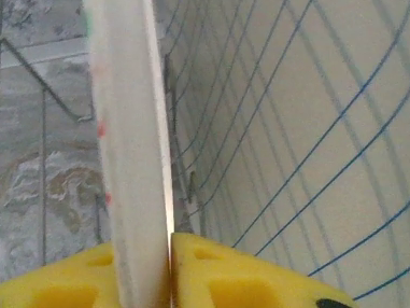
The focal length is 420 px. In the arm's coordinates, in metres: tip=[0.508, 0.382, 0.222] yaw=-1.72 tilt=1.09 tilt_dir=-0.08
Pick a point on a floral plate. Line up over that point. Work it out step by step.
Floral plate: at (122, 109)
Where the gripper would land: (154, 256)
Error right in the picture ≈ 0.002 m
Error up in the picture ≈ 0.005 m
Picture right, in the arm's axes = (cos(yaw), sin(yaw)) = (cos(-1.72), sin(-1.72)) = (-0.149, -0.989)
Picture up, in the arm's axes = (-sin(yaw), cos(yaw)) = (0.989, -0.149)
Move = error right × picture right + error up × picture up = 0.002 × (-0.149, -0.989) + 0.005 × (0.989, -0.149) = (0.005, -0.003) m
Target = tip + move = (0.508, 0.382) + (0.005, -0.003) = (0.513, 0.379) m
Length of the move = √(0.005² + (-0.003)²) = 0.006 m
Lined up before the move (within 0.02 m)? 0.006 < 0.02, so yes
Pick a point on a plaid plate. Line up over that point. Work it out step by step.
Plaid plate: at (310, 109)
Where the gripper would land: (154, 256)
Error right in the picture ≈ 0.049 m
Error up in the picture ≈ 0.051 m
Picture right, in the arm's axes = (cos(yaw), sin(yaw)) = (cos(-1.72), sin(-1.72)) = (-0.149, -0.989)
Picture up, in the arm's axes = (-sin(yaw), cos(yaw)) = (0.989, -0.149)
Move = error right × picture right + error up × picture up = 0.049 × (-0.149, -0.989) + 0.051 × (0.989, -0.149) = (0.043, -0.056) m
Target = tip + move = (0.508, 0.382) + (0.043, -0.056) = (0.551, 0.326) m
Length of the move = √(0.043² + (-0.056)²) = 0.071 m
Lined up before the move (within 0.02 m)? 0.071 ≥ 0.02, so no
